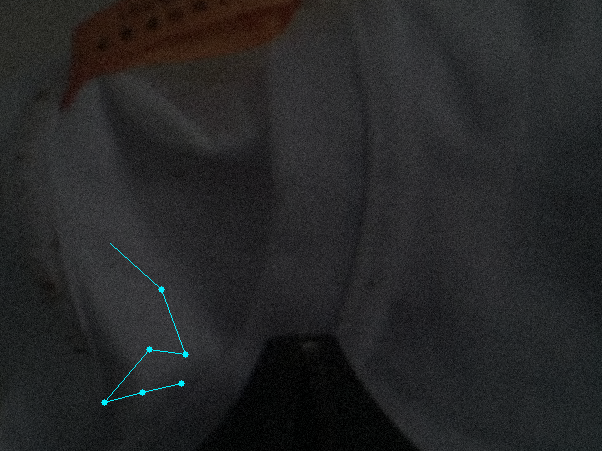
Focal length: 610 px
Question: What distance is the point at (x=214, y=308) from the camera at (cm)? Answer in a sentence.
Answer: The image puts the point at (x=214, y=308) at a depth of 13.8 cm.

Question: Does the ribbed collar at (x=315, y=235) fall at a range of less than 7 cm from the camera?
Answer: no

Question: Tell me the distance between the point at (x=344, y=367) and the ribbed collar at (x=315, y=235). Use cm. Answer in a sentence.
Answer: The segment joining the point at (x=344, y=367) and the ribbed collar at (x=315, y=235) has a length of 4.7 cm.

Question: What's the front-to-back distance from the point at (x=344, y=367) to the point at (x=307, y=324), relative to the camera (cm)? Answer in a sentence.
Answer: Along the optical axis, the point at (x=307, y=324) lies beyond the point at (x=344, y=367) by 3.9 cm.

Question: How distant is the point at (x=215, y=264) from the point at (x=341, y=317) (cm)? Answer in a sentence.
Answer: Between the point at (x=341, y=317) and the point at (x=215, y=264), the distance is 3.2 cm.

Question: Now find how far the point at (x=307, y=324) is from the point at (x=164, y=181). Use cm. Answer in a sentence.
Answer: Measured point to point, the point at (x=164, y=181) and the point at (x=307, y=324) are 4.8 cm apart.

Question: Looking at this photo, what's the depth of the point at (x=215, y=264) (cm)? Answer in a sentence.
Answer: From the viewpoint of this photo, the point at (x=215, y=264) is 14.2 cm away.

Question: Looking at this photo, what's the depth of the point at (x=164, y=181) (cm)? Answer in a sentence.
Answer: By my estimate, the point at (x=164, y=181) is 14.5 cm from the camera.

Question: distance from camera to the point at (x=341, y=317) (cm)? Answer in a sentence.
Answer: In camera coordinates, the point at (x=341, y=317) has a depth of 14.1 cm.

